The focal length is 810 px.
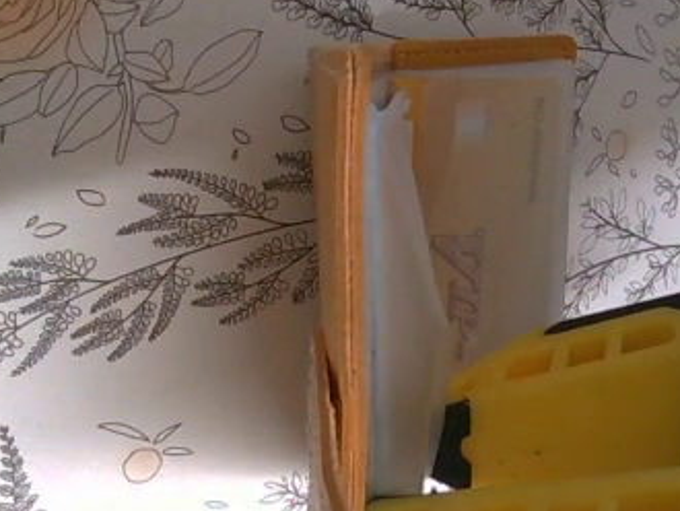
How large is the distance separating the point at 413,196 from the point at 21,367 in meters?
0.084

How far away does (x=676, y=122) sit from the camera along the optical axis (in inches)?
9.91

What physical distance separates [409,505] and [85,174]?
0.289ft

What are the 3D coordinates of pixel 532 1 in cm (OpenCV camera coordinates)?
(5.0, -6.5, 21.4)

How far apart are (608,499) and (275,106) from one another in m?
0.107

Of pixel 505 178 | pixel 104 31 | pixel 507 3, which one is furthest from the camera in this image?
pixel 507 3

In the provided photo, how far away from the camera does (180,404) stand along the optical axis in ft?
0.570

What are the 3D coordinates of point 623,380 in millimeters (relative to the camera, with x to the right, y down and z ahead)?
(53, 24, 149)

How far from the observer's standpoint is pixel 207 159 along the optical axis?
0.562 ft

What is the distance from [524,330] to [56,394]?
0.105 m

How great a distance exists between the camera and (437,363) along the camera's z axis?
0.172 metres

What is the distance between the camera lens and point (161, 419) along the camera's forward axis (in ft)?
0.564

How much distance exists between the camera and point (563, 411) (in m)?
0.156

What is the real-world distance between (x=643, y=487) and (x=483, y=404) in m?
0.051

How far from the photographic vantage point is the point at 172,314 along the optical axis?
0.171 metres

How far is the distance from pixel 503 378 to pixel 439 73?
0.065m

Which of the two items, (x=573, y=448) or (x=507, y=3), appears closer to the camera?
(x=573, y=448)

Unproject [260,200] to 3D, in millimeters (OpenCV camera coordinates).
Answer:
(-17, -12, 179)

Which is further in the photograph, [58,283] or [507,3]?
[507,3]

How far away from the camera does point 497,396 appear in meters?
0.161

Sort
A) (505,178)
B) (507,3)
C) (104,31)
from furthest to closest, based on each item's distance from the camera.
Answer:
1. (507,3)
2. (505,178)
3. (104,31)

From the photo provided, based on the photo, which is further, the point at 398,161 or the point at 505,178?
the point at 505,178

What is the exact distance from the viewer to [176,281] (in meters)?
0.170
